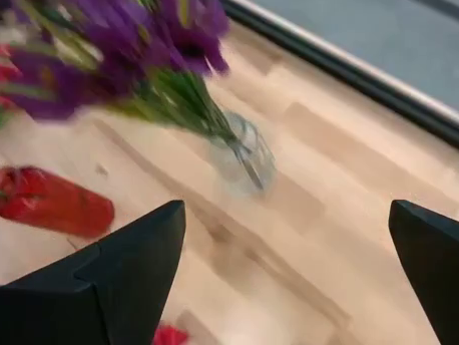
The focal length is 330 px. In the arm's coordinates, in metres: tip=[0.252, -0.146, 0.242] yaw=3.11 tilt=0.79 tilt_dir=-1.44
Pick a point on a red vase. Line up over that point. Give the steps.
Red vase: at (47, 204)
Where the gripper would land: (315, 274)
Offset right in the image: about -0.237 m
Offset up in the image: about 0.055 m
Image right, in the arm's axes = (cos(yaw), sin(yaw)) = (cos(3.11), sin(3.11)) = (-1.000, 0.032)
Image up, in the arm's axes = (-sin(yaw), cos(yaw)) = (-0.032, -1.000)
Move = offset right * image right + offset up * image up = -0.237 * (-1.000, 0.032) + 0.055 * (-0.032, -1.000) = (0.235, -0.063) m
New position = tip + move = (0.252, -0.146) + (0.235, -0.063) = (0.487, -0.209) m
Length of the move = sqrt(0.235^2 + (-0.063)^2) = 0.243 m
Lined up to begin with (within 0.02 m)? 0.243 >= 0.02, so no
